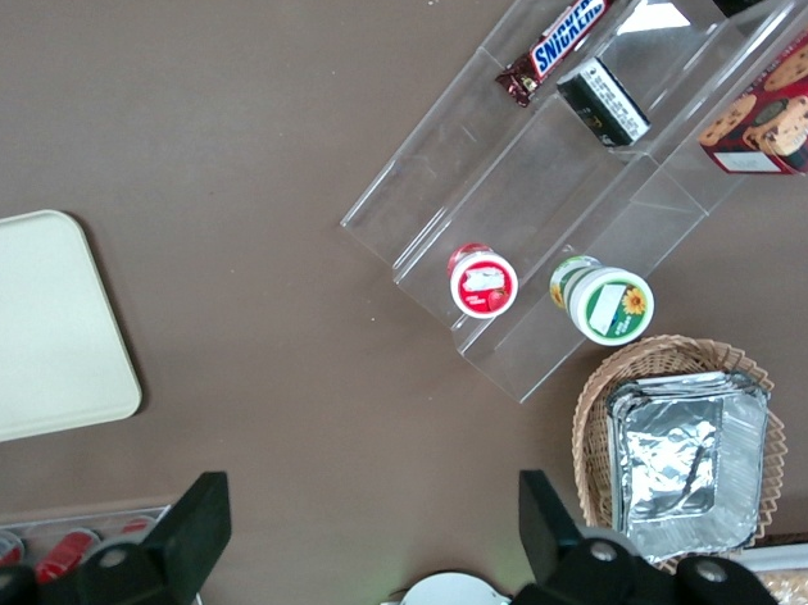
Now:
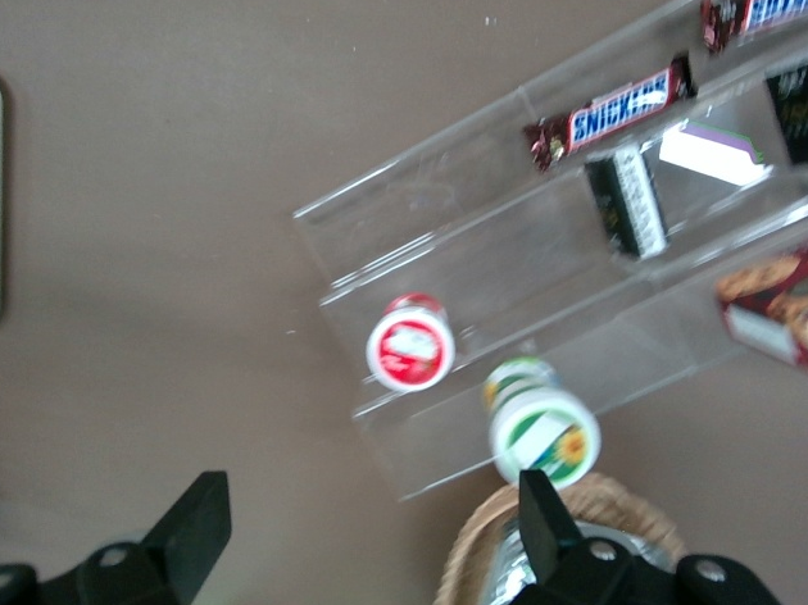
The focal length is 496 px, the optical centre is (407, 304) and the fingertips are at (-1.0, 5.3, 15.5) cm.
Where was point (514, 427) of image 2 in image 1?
[586, 305]
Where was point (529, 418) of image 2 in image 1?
[594, 294]
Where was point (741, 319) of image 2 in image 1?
[728, 159]
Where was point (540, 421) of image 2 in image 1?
[603, 293]
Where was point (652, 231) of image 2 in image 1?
[632, 120]
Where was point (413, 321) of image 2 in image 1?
[477, 263]
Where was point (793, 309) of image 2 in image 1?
[759, 137]
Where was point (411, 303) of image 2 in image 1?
[466, 253]
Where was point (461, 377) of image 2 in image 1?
[528, 293]
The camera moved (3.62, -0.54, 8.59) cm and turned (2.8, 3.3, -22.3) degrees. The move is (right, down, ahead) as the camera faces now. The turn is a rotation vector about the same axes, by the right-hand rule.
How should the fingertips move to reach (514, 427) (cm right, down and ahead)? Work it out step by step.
Match in image 1: (586, 305)
Lens distortion: small
Corrected for the turn = (586, 305) rotated by (-2.8, -3.3, 22.3) degrees = (538, 390)
Parallax in y = 390 - 427 = -37 px
Pixels from centre = 390 - 304 = 86 px
Depth = (focal length × move down - pixels from centre × move ahead) / parallax = (496 × (-0.54) - 86 × 8.59) / (-37) = (-267.84 - 738.74) / (-37) = -1006.58 / (-37) = 27.2 cm
Right of the camera = (x - centre x) × depth / focal length = (514 - 407) × 27.2 / 496 = 5.9 cm
Down from the camera = (y - centre y) × depth / focal length = (427 - 304) × 27.2 / 496 = 6.7 cm
Offset = (right, down, depth) - fingertips = (5.9, 6.7, 27.2) - (-1.0, 5.3, 15.5) = (6.9, 1.4, 11.7) cm
Between the fingers? no
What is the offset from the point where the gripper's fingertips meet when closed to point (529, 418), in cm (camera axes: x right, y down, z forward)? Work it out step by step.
Match in image 1: (594, 294)
Lens distortion: small
Corrected for the turn = (594, 294) rotated by (-2.8, -3.3, 22.3) degrees = (549, 383)
Parallax in y = 383 - 418 = -35 px
Pixels from centre = 383 - 304 = 79 px
Depth = (focal length × move down - pixels from centre × move ahead) / parallax = (496 × (-0.54) - 79 × 8.59) / (-35) = (-267.84 - 678.61) / (-35) = -946.45 / (-35) = 27.0 cm
Right of the camera = (x - centre x) × depth / focal length = (529 - 407) × 27.0 / 496 = 6.6 cm
Down from the camera = (y - centre y) × depth / focal length = (418 - 304) × 27.0 / 496 = 6.2 cm
Offset = (right, down, depth) - fingertips = (6.6, 6.2, 27.0) - (-1.0, 5.3, 15.5) = (7.6, 0.9, 11.5) cm
Between the fingers? no
